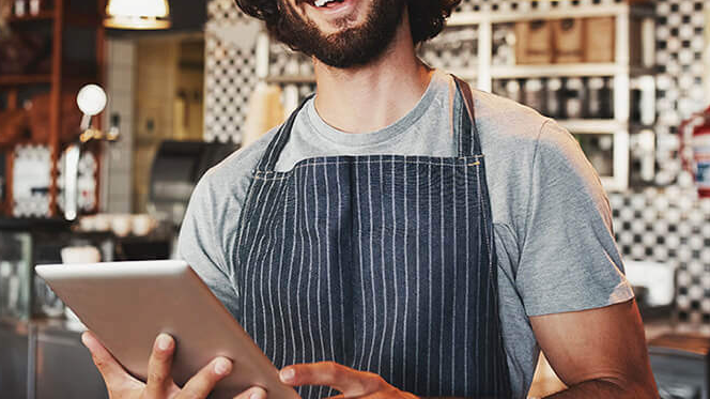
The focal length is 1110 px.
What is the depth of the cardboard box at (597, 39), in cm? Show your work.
Edge pixels: (599, 16), (599, 62)
Physical size ≈ 20.5 cm
Size in pixels = 62 - 16 = 46 px
Depth = focal length × physical size / size in pixels = 1110 × 20.5 / 46 = 494.7 cm
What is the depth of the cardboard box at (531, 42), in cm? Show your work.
Edge pixels: (533, 20), (533, 65)
Physical size ≈ 20.7 cm
Size in pixels = 65 - 20 = 45 px
Depth = focal length × physical size / size in pixels = 1110 × 20.7 / 45 = 510.6 cm
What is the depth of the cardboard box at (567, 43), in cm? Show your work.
Edge pixels: (566, 18), (566, 63)
Physical size ≈ 20.5 cm
Size in pixels = 63 - 18 = 45 px
Depth = focal length × physical size / size in pixels = 1110 × 20.5 / 45 = 505.7 cm
